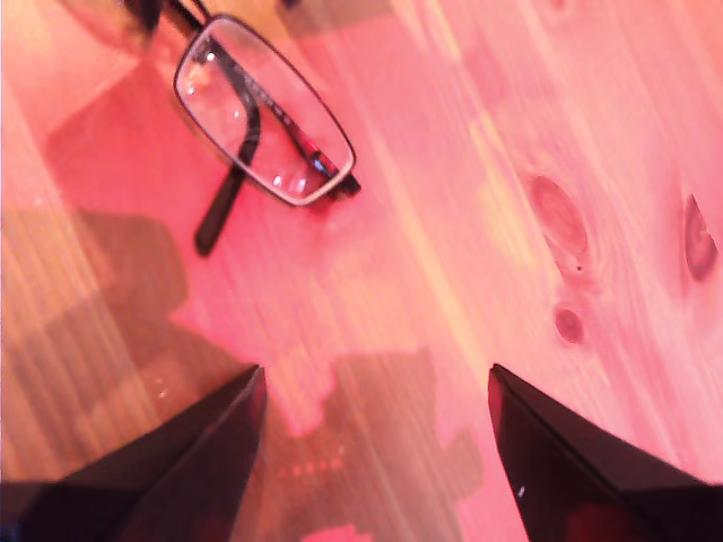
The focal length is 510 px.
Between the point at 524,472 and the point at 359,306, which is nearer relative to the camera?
the point at 524,472

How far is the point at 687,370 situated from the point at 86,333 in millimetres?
218

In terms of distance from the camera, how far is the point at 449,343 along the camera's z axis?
164 millimetres

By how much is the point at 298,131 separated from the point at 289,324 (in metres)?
0.059

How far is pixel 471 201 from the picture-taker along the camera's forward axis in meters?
0.179

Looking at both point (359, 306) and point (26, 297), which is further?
point (359, 306)

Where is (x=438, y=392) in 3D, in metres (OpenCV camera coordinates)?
(0.022, 0.037, 0.160)

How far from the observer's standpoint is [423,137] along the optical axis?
176 millimetres

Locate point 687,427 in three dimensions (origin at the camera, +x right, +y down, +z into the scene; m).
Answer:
(0.126, 0.061, 0.204)

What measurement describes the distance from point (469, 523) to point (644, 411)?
8.7cm

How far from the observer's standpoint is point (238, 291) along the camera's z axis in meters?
0.139

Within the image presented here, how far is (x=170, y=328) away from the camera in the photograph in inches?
5.14

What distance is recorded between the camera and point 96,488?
0.067 metres

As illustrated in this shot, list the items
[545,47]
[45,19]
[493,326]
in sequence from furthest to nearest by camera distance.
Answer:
[545,47] → [493,326] → [45,19]

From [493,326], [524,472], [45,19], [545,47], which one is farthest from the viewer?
[545,47]

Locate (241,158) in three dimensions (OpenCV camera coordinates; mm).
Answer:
(-37, -33, 147)

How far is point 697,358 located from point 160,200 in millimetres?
214

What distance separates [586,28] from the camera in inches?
8.79

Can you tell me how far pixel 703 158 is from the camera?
24.2 centimetres

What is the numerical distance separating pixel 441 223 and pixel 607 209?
81 mm

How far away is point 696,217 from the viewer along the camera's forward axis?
0.232m

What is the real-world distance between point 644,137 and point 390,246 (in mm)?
141
